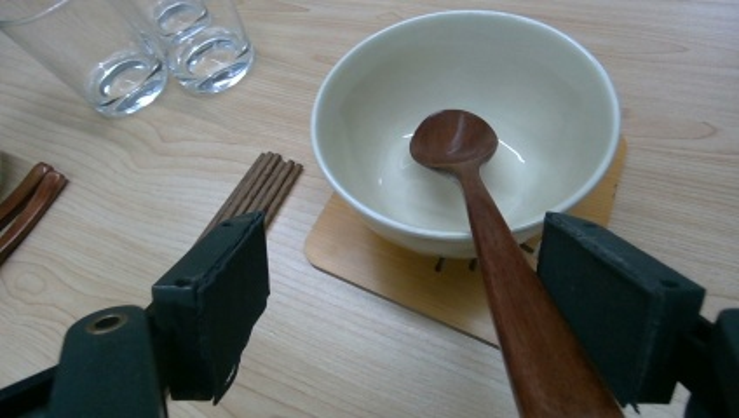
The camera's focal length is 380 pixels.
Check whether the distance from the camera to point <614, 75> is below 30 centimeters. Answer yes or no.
Yes
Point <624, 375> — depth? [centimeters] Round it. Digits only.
7
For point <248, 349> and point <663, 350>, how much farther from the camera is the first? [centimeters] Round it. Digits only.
13
